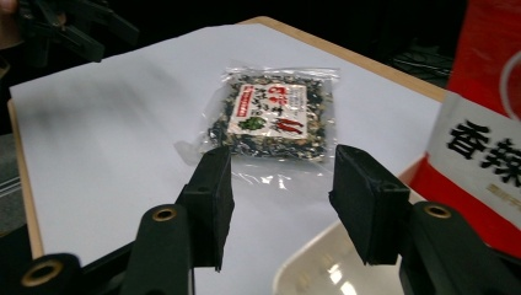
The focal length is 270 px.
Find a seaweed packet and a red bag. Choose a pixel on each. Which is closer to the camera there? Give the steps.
Seaweed packet: at (270, 119), depth ≈ 35.1 cm
Red bag: at (467, 178), depth ≈ 20.1 cm
Compare the depths: 20.1 < 35.1
Closer to the camera: red bag
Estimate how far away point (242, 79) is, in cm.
43.2
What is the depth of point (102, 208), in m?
0.28
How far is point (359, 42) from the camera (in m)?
1.58
